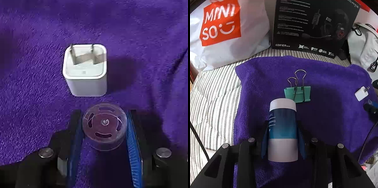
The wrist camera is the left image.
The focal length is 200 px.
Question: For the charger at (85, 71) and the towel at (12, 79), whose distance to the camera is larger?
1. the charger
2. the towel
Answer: 2

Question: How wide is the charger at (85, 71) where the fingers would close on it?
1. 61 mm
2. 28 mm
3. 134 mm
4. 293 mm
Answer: 2

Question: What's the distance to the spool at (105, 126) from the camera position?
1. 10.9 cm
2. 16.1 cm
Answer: 1

